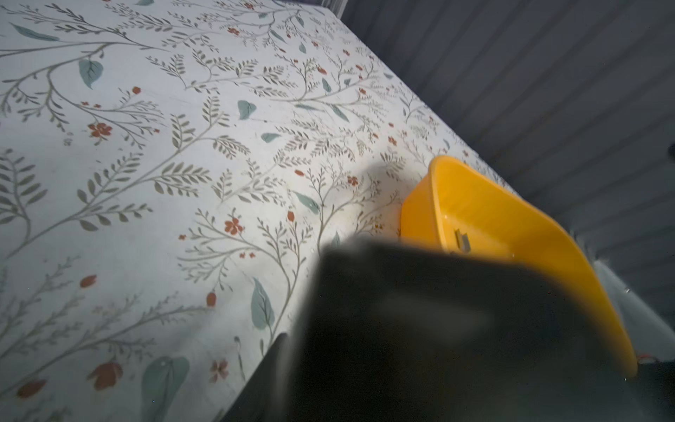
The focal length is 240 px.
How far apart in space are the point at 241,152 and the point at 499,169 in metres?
0.556

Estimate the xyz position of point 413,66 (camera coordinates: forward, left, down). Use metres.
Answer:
(0.543, -0.173, -0.308)

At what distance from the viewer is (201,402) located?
0.123 m

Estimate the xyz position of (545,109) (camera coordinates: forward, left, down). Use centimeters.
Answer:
(45.1, -39.5, -18.0)

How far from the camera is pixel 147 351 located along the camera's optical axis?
0.123 meters

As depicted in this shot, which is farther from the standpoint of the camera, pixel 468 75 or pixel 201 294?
pixel 468 75

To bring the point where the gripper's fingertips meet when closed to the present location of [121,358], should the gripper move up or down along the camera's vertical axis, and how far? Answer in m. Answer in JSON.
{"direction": "down", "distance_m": 0.018}

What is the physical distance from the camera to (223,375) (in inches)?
5.19

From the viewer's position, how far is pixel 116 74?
0.200 meters

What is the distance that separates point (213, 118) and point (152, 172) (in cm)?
7.7

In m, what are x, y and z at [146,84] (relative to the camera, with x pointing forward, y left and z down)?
(0.209, 0.169, -0.104)

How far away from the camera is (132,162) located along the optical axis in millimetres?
169

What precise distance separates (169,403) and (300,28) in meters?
0.484

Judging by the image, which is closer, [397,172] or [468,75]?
[397,172]

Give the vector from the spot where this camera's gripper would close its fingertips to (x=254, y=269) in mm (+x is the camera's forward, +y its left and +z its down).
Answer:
(76, 59, -11)

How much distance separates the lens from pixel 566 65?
1.350 feet

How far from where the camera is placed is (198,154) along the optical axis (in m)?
0.197

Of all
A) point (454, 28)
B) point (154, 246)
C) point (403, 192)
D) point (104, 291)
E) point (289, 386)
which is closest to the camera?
point (289, 386)

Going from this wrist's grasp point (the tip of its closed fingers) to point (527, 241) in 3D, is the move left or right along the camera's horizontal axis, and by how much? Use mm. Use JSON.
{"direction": "right", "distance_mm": 261}

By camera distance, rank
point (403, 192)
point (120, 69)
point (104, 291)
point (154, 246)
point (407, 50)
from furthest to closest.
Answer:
point (407, 50)
point (403, 192)
point (120, 69)
point (154, 246)
point (104, 291)

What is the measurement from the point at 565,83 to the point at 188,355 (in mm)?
635

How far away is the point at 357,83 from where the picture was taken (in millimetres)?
405

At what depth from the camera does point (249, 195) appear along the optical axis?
199 mm

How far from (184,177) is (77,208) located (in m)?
0.059

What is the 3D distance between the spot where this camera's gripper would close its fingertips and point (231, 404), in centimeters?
8.0

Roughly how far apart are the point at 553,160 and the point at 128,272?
0.664 meters
